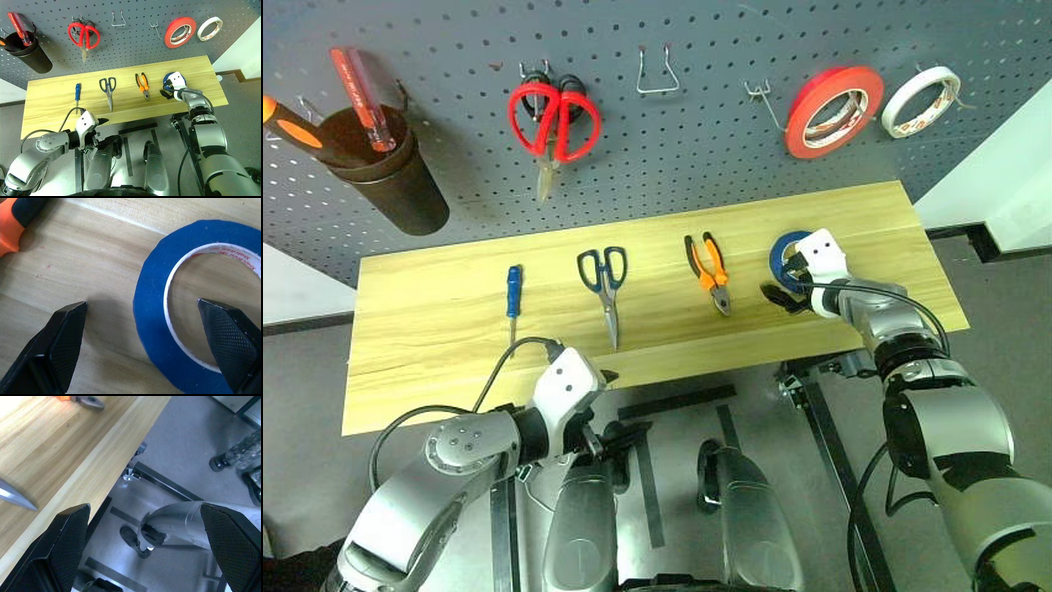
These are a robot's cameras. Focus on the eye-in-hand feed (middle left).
How far away does the blue tape at (x=150, y=320) sit from the point where this was shot? A rough figure will do.
Answer: 4 inches.
Tell me how far into the scene the point at (x=68, y=275) sits, measured from the camera. A rough figure will do.
Answer: 4 inches.
Camera-wise, the point at (x=245, y=222) or the point at (x=167, y=320), which is closer?
Answer: The point at (x=167, y=320).
What distance is there between the blue tape at (x=150, y=320) and the point at (x=210, y=290)? A rough figure will do.
Answer: 2 inches.
Which object has the greater depth, the point at (x=169, y=340) or the point at (x=67, y=212)?
Answer: The point at (x=67, y=212).
Please determine how far apart the point at (x=188, y=221) and the point at (x=167, y=320) are. A rough figure will do.
Answer: 3 inches.
